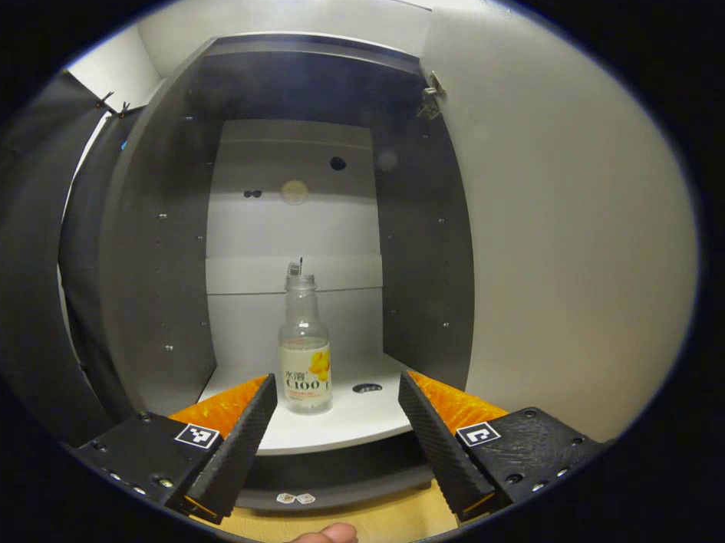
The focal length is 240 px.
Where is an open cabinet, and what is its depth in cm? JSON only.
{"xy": [161, 244], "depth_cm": 22.0}
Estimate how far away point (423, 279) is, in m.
0.353
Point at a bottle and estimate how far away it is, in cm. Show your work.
Pixel: (304, 351)
Edge pixels: (279, 337), (328, 335)
Size in pixels = √((328 - 279)² + (337 - 335)²) = 49 px
Real size ≈ 5.9 cm
Distance from the camera = focal length · real size / size in pixels = 240 · 5.9 / 49 = 28.9 cm
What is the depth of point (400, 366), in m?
0.411
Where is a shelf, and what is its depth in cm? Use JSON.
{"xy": [345, 424], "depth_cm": 23.9}
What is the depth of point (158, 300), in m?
0.208
